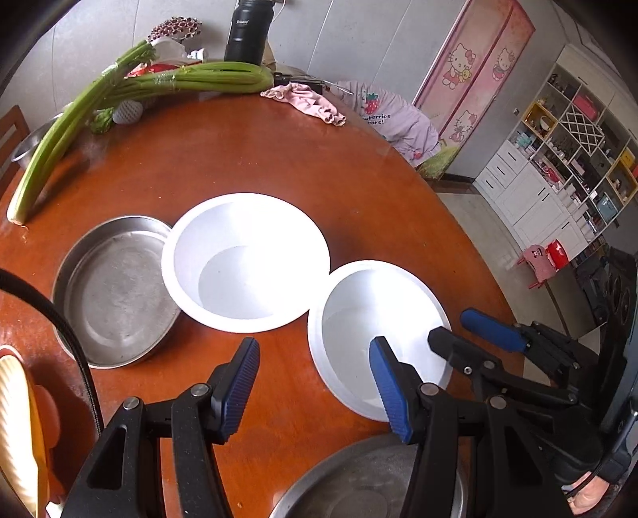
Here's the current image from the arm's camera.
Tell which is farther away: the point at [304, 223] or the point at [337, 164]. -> The point at [337, 164]
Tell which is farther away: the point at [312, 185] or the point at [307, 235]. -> The point at [312, 185]
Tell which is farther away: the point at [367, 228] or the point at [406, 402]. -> The point at [367, 228]
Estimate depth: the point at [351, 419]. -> 160 mm
